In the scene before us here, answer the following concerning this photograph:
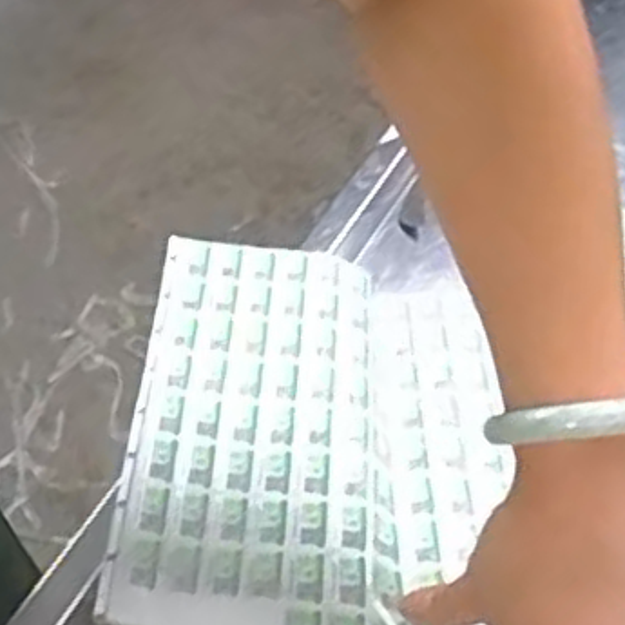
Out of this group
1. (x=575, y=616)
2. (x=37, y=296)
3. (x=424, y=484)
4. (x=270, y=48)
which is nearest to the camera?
(x=575, y=616)

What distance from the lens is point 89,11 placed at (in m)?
2.120

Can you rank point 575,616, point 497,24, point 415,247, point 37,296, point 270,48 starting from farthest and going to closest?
1. point 270,48
2. point 37,296
3. point 415,247
4. point 575,616
5. point 497,24

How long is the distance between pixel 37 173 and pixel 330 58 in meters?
0.618

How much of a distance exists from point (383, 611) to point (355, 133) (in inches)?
58.10

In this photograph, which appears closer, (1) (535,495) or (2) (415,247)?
(1) (535,495)

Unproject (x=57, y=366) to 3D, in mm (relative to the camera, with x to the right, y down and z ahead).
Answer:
(-379, 81, 1581)

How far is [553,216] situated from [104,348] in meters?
1.277

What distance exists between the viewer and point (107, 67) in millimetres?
2014

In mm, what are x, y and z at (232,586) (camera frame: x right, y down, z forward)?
(-39, 130, 527)

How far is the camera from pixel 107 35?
207.5 cm

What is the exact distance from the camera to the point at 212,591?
1.723 feet

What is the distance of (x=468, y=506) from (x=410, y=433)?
0.054 meters

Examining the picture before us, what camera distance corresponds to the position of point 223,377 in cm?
59.6

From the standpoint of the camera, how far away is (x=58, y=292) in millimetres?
1680

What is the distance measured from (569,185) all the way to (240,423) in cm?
25.0

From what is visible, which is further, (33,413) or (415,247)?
(33,413)

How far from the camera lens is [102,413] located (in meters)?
1.534

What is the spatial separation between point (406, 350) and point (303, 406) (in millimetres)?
89

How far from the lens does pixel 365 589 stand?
1.719 ft

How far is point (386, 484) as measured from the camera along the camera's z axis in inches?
22.51

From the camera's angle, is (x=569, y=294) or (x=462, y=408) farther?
(x=462, y=408)

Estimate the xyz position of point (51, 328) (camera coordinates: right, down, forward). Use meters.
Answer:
(-0.402, 0.026, 1.635)
